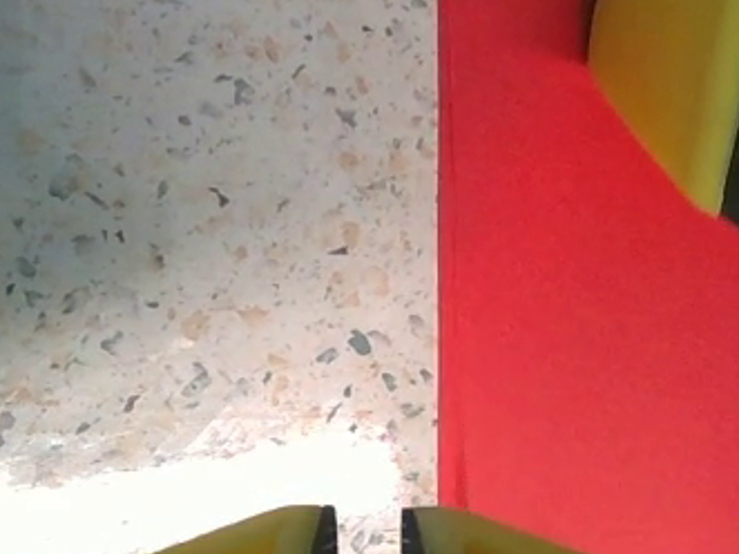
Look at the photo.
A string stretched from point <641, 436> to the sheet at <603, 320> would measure three centimetres.
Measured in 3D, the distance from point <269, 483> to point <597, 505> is seven centimetres.
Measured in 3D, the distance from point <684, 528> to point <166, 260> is thirteen centimetres.
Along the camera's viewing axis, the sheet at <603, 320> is sixteen centimetres out.
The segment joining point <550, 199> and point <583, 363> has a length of three centimetres.
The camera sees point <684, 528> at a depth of nineteen centimetres.
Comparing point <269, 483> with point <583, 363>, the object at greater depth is point <583, 363>.
